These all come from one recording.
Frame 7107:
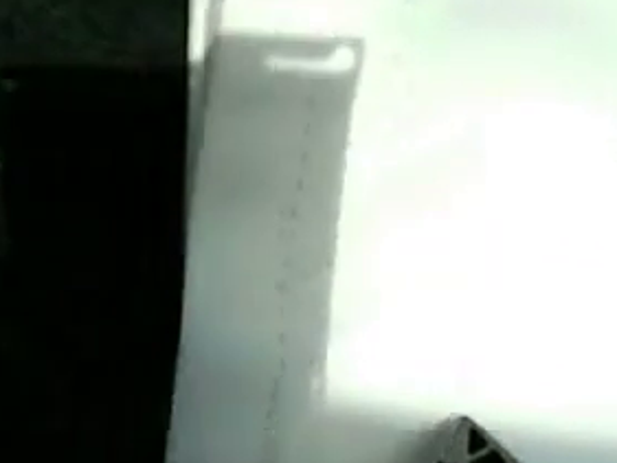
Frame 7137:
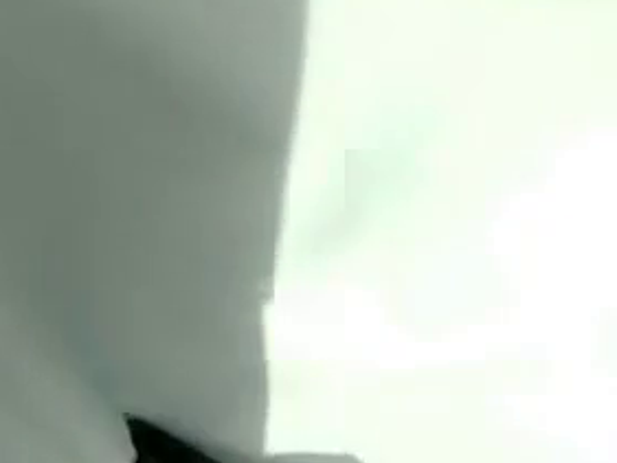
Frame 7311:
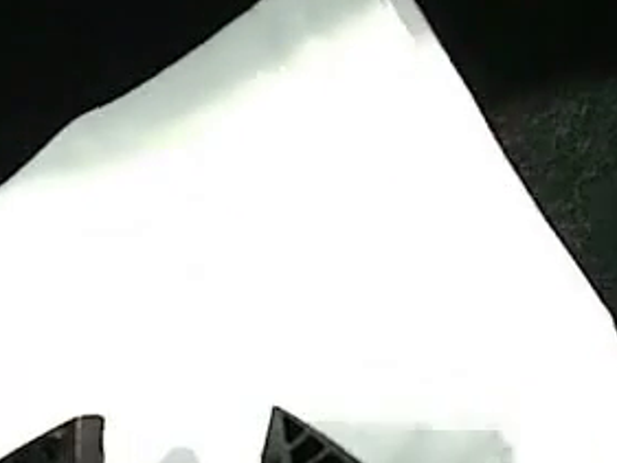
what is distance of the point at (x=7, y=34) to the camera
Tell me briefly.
Somewhere near 19.5 cm.

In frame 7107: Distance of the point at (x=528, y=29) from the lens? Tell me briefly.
Somewhere near 12.2 cm.

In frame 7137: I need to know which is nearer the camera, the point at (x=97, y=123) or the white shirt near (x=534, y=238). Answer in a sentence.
The point at (x=97, y=123) sits closer.

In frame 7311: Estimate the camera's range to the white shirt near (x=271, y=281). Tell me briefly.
Looks like 19.2 cm.

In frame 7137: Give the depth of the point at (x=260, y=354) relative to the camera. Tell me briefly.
About 16.6 cm.

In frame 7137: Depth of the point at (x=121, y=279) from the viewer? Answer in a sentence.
The point at (x=121, y=279) sits about 15.5 cm away.

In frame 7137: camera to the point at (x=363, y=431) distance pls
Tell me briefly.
17.2 cm or so.

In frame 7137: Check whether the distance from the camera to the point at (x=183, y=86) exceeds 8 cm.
yes

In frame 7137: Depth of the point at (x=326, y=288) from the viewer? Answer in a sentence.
The depth is 16.6 cm.

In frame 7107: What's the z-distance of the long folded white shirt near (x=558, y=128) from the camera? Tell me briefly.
Maybe 12.6 cm.

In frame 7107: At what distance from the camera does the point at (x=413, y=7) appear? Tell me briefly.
Roughly 12.0 cm.

